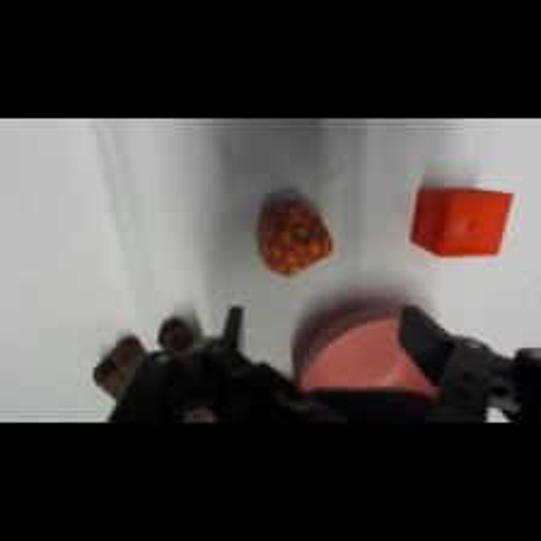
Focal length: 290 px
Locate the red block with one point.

(462, 220)

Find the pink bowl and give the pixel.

(358, 356)

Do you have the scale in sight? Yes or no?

No

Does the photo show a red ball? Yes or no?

Yes

